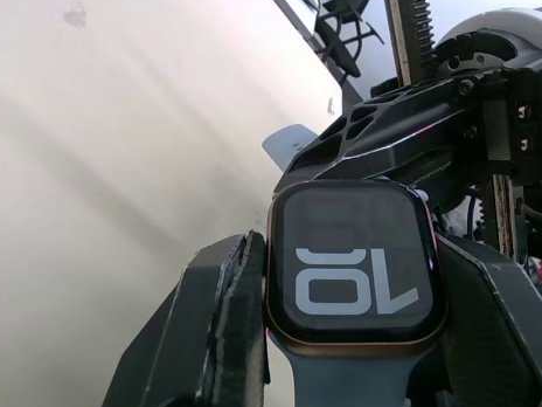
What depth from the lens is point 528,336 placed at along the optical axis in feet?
0.192

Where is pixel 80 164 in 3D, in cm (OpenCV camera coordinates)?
(-8.4, -1.7, 21.2)

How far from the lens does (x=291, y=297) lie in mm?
83

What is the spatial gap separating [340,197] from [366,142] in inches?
0.89

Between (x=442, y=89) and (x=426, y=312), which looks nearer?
(x=426, y=312)

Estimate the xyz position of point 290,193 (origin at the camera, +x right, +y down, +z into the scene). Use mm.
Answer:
(4, -2, 100)

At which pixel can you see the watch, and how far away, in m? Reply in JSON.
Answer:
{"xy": [353, 277], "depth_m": 0.085}

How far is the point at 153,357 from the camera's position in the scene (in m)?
0.062

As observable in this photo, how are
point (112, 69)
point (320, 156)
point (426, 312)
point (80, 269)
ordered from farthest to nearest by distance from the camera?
1. point (112, 69)
2. point (80, 269)
3. point (320, 156)
4. point (426, 312)

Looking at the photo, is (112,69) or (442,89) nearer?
(442,89)

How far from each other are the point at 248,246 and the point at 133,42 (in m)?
0.261

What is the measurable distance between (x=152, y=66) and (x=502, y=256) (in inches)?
11.01

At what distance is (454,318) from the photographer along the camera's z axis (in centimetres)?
8.1

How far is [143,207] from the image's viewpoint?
22.7 centimetres

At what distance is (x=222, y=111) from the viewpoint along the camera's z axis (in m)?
0.354

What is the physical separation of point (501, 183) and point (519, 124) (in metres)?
0.022

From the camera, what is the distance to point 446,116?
135 mm

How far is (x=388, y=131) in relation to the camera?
120mm
